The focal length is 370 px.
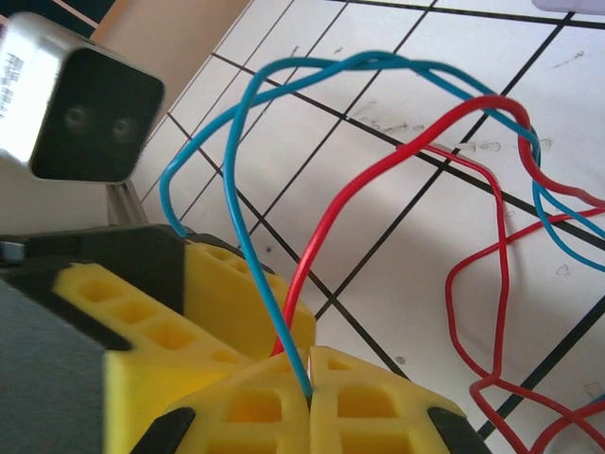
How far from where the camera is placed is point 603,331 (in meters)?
0.14

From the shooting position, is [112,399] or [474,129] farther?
[474,129]

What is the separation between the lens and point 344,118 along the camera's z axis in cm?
28.1

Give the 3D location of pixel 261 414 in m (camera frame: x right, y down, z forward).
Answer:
(-0.008, 0.036, 0.072)

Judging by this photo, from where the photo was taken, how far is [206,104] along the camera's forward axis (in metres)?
0.44

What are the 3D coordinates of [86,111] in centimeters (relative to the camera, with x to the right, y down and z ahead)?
(-6.4, -3.5, 10.9)

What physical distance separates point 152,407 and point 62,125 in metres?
0.08

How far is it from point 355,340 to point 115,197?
42.8 centimetres

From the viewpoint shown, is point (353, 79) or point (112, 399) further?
point (353, 79)

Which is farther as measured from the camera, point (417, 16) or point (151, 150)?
point (151, 150)

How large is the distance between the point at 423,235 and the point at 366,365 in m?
0.14

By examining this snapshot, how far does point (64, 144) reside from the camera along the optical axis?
10.9cm

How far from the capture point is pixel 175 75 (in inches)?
21.86

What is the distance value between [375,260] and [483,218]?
61 mm

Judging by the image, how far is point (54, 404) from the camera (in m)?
0.08

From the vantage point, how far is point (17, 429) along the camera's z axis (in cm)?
8.4

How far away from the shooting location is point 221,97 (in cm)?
42.7
